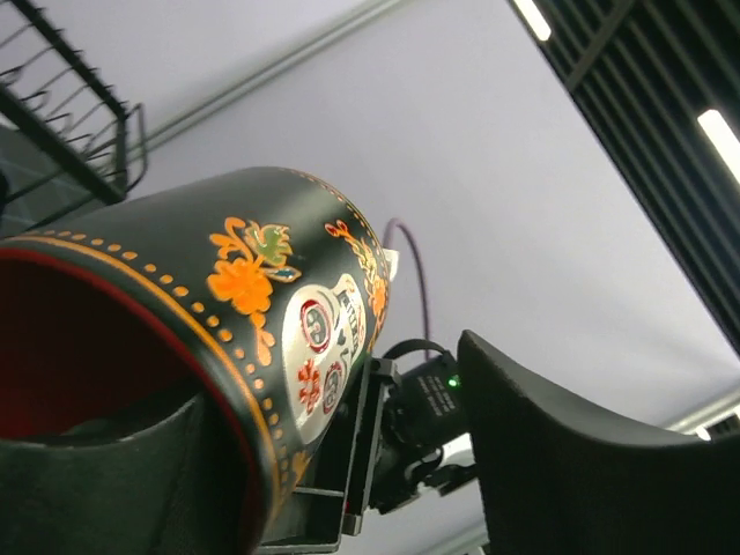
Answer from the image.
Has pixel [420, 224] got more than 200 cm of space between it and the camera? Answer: no
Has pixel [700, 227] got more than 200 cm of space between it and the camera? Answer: yes
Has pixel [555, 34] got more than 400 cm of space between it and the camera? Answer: no
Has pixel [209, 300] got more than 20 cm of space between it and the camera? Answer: no
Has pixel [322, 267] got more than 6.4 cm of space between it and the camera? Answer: yes
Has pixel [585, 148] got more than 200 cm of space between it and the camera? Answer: no
